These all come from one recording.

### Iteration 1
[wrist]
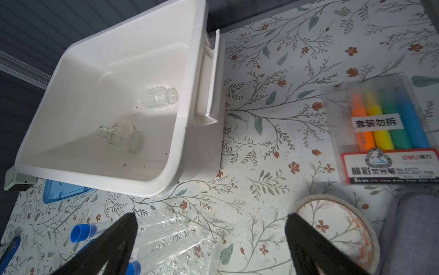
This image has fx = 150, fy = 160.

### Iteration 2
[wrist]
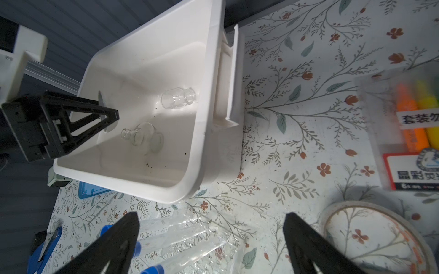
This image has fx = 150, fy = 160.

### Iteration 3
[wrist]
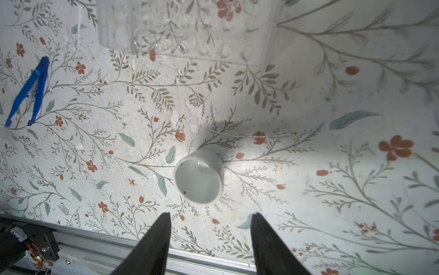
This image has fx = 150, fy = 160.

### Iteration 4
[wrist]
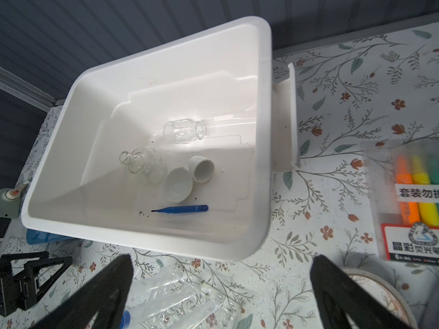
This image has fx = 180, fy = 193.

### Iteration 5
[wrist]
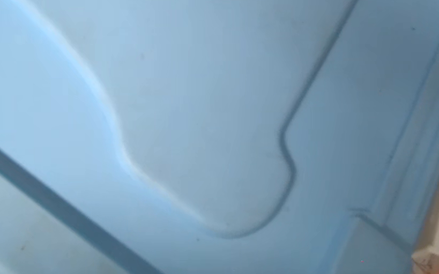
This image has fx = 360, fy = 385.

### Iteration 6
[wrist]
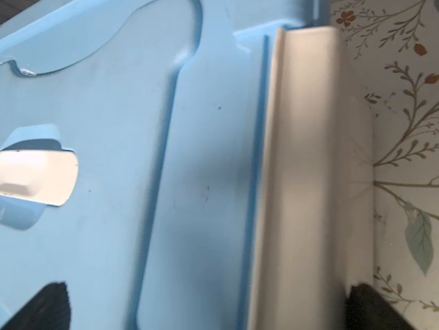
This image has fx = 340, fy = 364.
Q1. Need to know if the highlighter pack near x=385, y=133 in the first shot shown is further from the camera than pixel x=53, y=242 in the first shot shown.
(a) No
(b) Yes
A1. (a) No

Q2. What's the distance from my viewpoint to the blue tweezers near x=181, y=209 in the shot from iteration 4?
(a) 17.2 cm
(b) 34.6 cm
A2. (b) 34.6 cm

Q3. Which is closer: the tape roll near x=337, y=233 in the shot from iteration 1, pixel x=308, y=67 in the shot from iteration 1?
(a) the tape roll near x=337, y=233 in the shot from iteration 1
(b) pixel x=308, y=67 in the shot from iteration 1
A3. (a) the tape roll near x=337, y=233 in the shot from iteration 1

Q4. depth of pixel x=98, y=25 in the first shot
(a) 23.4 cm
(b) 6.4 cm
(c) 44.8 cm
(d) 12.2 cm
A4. (c) 44.8 cm

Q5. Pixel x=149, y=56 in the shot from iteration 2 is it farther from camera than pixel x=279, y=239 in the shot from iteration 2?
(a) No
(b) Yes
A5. (b) Yes

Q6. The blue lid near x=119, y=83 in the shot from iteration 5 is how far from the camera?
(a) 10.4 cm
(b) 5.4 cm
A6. (a) 10.4 cm

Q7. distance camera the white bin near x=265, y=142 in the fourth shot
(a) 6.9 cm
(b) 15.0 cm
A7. (b) 15.0 cm

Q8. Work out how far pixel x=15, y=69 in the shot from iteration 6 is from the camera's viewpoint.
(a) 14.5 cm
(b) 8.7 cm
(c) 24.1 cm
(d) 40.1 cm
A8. (c) 24.1 cm

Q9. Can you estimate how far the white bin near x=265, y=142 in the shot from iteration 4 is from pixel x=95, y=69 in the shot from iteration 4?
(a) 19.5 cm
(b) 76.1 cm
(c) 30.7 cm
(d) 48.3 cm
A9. (c) 30.7 cm

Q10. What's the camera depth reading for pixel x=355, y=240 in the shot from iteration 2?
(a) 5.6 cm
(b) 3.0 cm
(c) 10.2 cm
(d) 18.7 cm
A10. (d) 18.7 cm

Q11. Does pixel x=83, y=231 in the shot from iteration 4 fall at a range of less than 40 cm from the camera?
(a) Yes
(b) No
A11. (a) Yes

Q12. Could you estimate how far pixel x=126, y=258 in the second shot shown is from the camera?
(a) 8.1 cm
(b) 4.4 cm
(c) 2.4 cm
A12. (a) 8.1 cm

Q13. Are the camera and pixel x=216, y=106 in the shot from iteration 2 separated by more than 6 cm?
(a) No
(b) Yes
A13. (b) Yes

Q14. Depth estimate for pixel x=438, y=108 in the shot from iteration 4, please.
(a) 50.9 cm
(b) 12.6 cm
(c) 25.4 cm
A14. (c) 25.4 cm

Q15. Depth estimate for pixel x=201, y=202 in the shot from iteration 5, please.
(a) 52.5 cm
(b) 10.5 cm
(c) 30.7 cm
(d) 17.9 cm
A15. (b) 10.5 cm

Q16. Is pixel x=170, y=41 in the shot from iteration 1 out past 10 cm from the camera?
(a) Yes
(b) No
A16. (a) Yes

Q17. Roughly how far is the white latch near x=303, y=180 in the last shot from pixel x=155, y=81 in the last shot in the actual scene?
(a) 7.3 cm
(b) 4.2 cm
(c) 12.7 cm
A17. (a) 7.3 cm

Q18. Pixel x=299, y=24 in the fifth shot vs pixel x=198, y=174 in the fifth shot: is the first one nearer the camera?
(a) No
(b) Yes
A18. (a) No

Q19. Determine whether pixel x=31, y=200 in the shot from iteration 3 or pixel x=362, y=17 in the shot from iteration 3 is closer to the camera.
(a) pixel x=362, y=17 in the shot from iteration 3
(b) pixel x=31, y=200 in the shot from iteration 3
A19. (a) pixel x=362, y=17 in the shot from iteration 3

